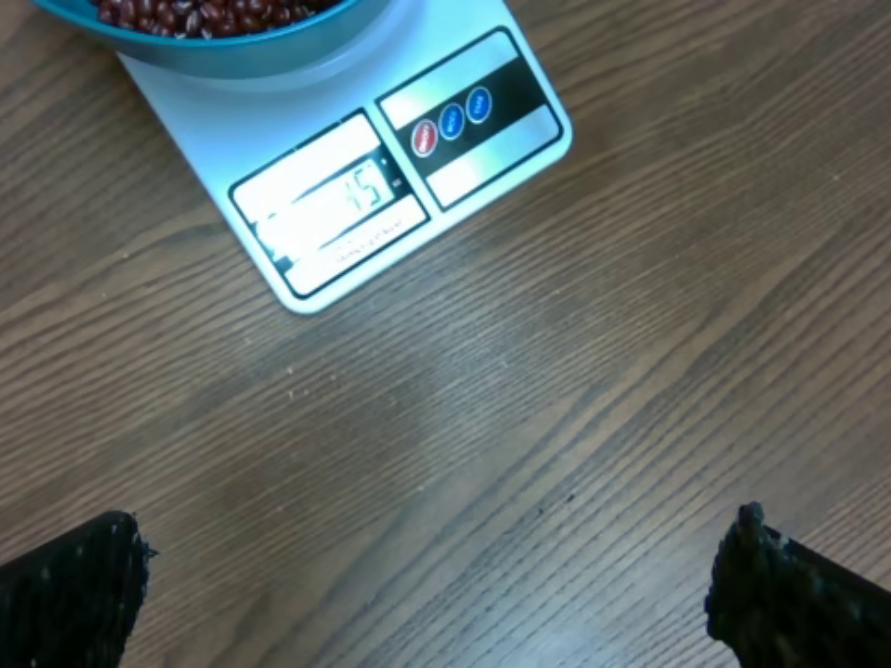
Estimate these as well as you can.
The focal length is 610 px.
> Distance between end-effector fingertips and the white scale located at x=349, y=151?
20.0 cm
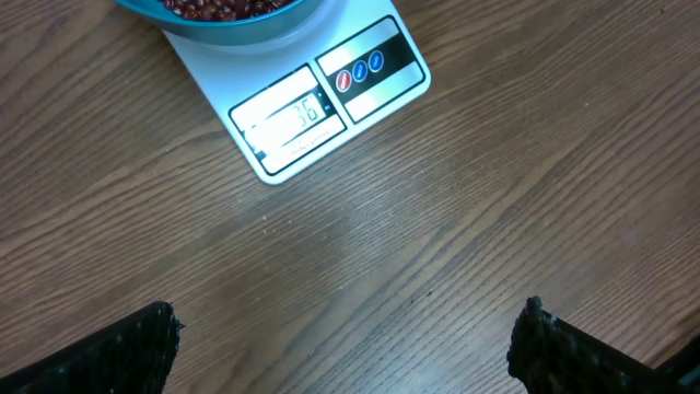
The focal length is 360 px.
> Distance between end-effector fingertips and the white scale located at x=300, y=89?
20.0 cm
